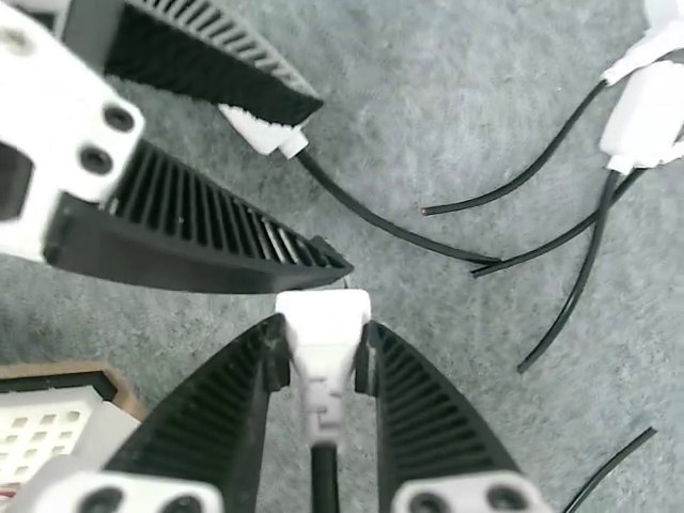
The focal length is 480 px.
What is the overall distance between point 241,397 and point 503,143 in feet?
0.71

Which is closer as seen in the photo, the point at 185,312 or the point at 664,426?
the point at 185,312

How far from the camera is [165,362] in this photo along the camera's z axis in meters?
0.24

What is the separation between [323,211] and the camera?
24.4 centimetres

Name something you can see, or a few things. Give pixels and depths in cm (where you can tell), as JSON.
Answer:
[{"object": "white two-prong plug", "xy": [322, 314], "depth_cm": 13.2}, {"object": "cable", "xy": [322, 482]}, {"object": "black lead", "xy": [357, 206], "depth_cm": 24.8}]

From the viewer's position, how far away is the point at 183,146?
223mm

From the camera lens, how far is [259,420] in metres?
0.10

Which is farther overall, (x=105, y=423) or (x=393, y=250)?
(x=393, y=250)

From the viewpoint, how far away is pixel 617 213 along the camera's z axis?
294 millimetres

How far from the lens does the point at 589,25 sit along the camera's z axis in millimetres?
262

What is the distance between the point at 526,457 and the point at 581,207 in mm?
162

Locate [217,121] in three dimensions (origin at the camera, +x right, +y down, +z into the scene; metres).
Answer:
(-0.055, -0.061, 0.224)

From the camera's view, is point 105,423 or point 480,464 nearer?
point 480,464

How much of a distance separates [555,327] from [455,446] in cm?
23.9

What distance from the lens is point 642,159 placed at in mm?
269

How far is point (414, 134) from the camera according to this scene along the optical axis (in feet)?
0.82

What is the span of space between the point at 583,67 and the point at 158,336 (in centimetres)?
26.4

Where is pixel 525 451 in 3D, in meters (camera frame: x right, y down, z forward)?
(0.121, 0.127, 0.312)
